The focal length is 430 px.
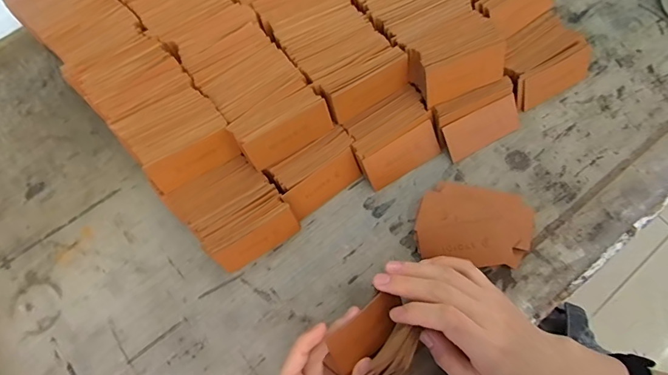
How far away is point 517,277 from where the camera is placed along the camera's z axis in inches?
15.66

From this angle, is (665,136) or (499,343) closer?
(499,343)

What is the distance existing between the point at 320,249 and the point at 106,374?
22.3 centimetres

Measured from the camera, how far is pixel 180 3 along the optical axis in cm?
42.6

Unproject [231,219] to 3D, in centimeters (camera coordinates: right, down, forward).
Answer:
(-9.2, 2.9, 38.8)

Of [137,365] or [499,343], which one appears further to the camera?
[137,365]

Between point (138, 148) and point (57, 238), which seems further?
point (57, 238)

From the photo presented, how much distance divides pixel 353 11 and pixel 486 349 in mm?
317

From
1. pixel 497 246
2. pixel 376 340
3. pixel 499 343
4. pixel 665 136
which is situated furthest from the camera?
pixel 665 136

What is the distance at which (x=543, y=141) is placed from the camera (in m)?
0.439

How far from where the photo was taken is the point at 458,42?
1.299ft

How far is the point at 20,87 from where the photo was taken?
0.486 meters

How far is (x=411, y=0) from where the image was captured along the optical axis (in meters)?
0.409

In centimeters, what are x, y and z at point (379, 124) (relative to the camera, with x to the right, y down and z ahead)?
(4.4, -6.1, 41.6)

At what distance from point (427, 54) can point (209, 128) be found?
0.679 feet

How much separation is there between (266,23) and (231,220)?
0.191 m

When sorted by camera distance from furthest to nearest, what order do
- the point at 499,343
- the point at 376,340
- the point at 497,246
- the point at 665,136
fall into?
the point at 665,136 > the point at 497,246 > the point at 376,340 > the point at 499,343

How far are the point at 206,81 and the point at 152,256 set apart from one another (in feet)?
0.582

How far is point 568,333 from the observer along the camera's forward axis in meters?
0.490

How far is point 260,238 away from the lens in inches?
15.55

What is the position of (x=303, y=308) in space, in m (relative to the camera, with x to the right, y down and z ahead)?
(-0.028, 0.112, 0.398)

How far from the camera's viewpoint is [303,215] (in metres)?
0.417

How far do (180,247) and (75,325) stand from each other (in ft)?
0.384
